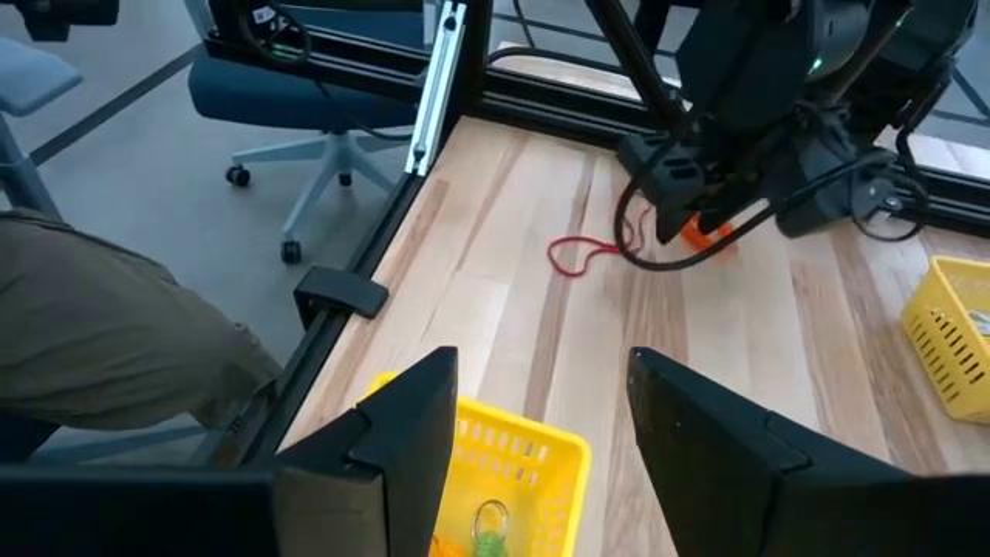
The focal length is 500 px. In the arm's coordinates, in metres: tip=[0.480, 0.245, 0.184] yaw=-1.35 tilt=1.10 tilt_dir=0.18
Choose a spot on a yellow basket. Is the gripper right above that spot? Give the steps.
Yellow basket: pixel (950, 342)
Going straight down, the gripper lands: below the image
Gap right in the image ~ 0.315 m
Gap up in the image ~ 0.140 m
Image right, in the arm's axes = (cos(yaw), sin(yaw)) = (cos(-1.35), sin(-1.35)) = (0.219, -0.976)
Image up, in the arm's axes = (-sin(yaw), cos(yaw)) = (0.976, 0.219)
Move = gap right * image right + gap up * image up = 0.315 * (0.219, -0.976) + 0.140 * (0.976, 0.219) = (0.206, -0.277) m
Goal = tip + move = (0.480, 0.245) + (0.206, -0.277) = (0.686, -0.032) m
Length of the move = sqrt(0.206**2 + (-0.277)**2) = 0.345 m
Lined up (within 0.02 m)? 0.345 >= 0.02, so no
